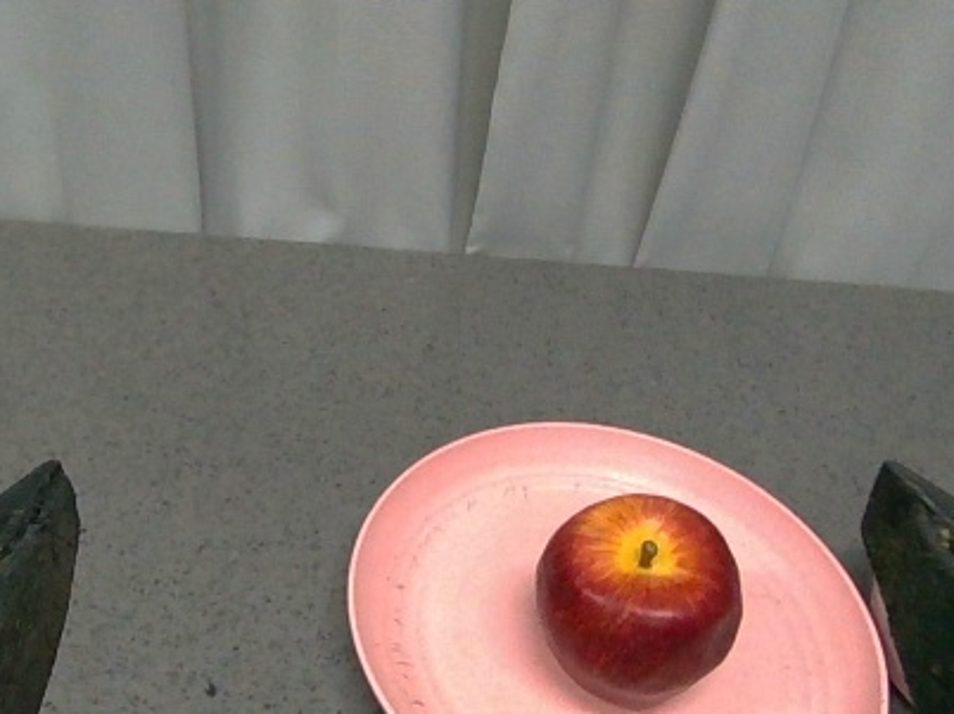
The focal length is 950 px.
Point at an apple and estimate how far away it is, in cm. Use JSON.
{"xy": [637, 594], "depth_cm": 35.9}
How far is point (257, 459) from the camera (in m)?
0.519
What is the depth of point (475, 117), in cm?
66.5
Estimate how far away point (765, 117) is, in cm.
63.5
